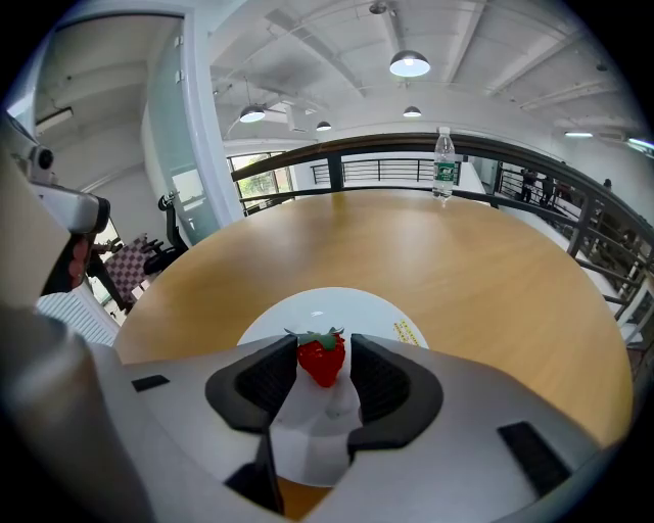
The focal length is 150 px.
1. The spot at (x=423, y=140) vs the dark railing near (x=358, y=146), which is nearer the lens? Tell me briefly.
Going with the spot at (x=423, y=140).
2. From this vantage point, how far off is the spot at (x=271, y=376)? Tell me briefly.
Approximately 7 centimeters.
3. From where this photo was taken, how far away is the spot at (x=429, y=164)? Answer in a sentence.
I'd say 511 centimeters.
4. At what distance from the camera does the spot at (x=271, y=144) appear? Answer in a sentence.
The camera is 480 centimeters from the spot at (x=271, y=144).
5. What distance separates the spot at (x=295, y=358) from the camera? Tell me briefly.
Somewhere near 10 centimeters.
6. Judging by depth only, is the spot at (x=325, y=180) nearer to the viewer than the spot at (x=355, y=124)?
no
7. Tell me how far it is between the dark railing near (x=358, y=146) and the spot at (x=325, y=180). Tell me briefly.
698 centimeters
